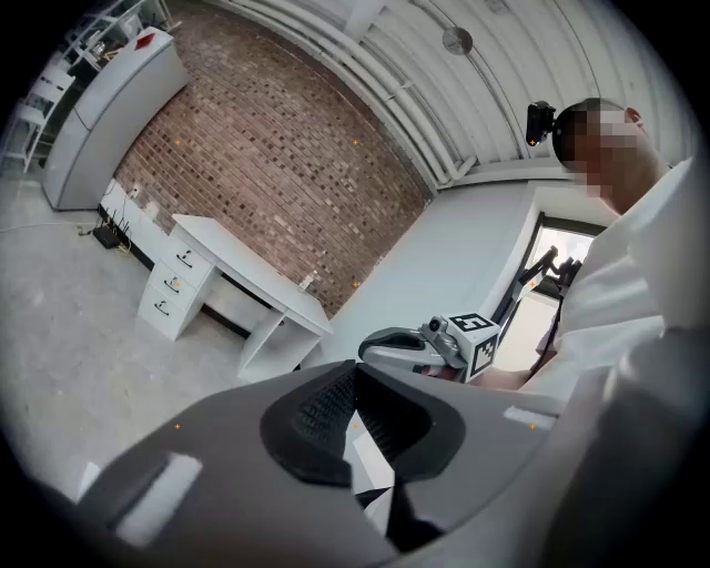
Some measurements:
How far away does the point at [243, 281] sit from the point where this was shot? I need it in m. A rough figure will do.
0.8
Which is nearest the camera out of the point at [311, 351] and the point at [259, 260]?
point at [259, 260]
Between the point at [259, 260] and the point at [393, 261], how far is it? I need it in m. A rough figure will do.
1.2
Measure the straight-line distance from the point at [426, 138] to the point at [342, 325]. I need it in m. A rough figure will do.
2.0
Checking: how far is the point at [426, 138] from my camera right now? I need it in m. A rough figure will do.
1.2
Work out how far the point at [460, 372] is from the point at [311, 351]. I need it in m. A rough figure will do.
1.7
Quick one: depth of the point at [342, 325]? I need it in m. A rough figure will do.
1.6
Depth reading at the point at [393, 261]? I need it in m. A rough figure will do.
1.6
